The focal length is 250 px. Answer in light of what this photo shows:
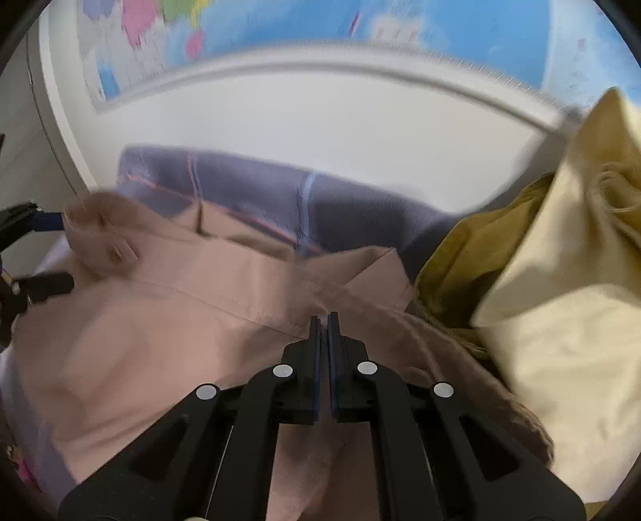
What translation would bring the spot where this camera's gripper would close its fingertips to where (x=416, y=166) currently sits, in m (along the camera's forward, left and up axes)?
(0.021, -0.063, 0.100)

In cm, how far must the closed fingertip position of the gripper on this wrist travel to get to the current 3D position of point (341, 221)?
9.3

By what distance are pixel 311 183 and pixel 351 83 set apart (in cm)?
8.6

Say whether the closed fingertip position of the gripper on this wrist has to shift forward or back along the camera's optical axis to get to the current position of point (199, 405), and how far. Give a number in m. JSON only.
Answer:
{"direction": "back", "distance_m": 0.072}

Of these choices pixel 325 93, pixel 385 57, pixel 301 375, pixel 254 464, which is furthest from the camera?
pixel 325 93

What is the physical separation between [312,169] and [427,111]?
10.6 centimetres

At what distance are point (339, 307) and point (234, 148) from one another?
0.633 ft

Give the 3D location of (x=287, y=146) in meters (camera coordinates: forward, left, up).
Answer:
(0.191, 0.029, 0.097)

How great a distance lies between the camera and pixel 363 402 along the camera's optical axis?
0.065 meters

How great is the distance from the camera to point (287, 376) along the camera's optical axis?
7.3cm

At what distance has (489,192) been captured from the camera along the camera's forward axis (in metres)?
0.131

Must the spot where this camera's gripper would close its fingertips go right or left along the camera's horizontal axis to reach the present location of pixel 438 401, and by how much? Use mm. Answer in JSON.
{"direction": "right", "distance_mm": 34}

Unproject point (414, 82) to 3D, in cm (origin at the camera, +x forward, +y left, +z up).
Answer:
(11.0, -5.4, 10.5)

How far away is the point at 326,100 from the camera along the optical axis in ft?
0.478

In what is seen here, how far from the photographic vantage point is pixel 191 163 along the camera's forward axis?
0.815 feet

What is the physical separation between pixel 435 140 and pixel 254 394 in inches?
6.32

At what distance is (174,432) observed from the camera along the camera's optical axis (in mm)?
47

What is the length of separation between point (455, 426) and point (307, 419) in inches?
1.67

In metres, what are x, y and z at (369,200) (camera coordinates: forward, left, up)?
(0.177, -0.036, 0.045)

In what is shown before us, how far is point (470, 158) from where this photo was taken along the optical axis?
124 millimetres

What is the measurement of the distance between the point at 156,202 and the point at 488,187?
363 mm

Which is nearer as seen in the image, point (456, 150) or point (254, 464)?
point (254, 464)

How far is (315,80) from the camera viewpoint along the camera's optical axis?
13.7 cm

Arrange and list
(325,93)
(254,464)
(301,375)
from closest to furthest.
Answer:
(254,464) < (301,375) < (325,93)

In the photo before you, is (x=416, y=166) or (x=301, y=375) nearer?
(x=301, y=375)

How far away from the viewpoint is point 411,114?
126mm

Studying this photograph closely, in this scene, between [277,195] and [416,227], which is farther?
[277,195]
